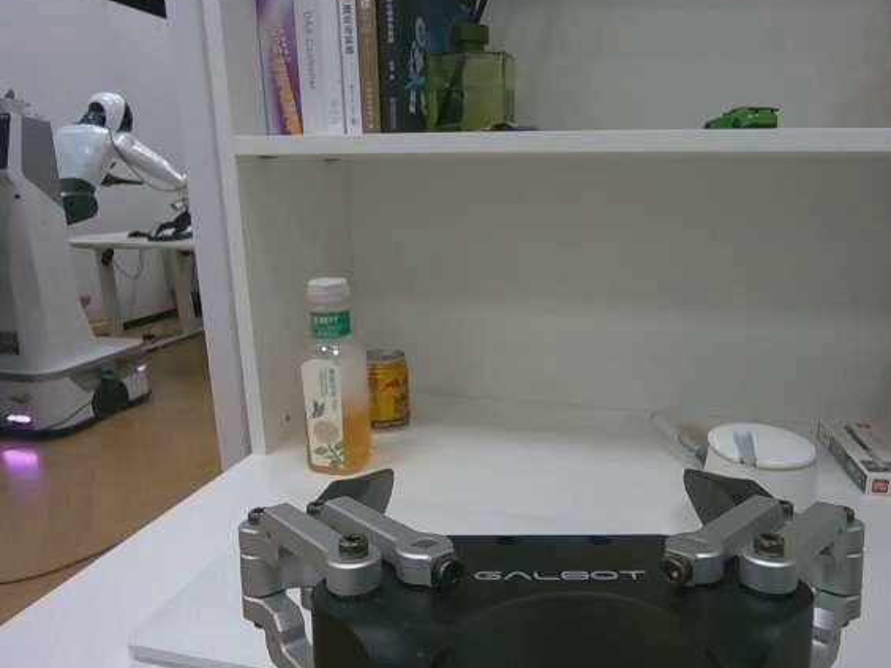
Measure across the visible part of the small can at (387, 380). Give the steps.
Actual size ~ 9.8 cm
Edges: (386, 350), (391, 429)
Apparent size = sqrt((391 - 386)**2 + (429 - 350)**2) = 79 px
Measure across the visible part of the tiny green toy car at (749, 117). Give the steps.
Actual size ~ 5.3 cm
Edges: (718, 117), (778, 117)
Apparent size = 778 - 718 = 60 px
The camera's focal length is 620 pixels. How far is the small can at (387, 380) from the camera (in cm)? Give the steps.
Distance = focal length * actual size / apparent size = 620 * 9.8 / 79 = 76.9 cm
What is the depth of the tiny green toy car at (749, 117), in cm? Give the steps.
Distance = focal length * actual size / apparent size = 620 * 5.3 / 60 = 54.8 cm
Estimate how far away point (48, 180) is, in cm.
242.8
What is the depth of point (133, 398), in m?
2.875
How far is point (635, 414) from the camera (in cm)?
82.6
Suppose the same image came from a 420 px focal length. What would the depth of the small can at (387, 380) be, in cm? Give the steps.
Distance = focal length * actual size / apparent size = 420 * 9.8 / 79 = 52.1 cm
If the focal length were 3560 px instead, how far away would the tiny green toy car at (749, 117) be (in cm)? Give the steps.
Distance = focal length * actual size / apparent size = 3560 * 5.3 / 60 = 314.5 cm
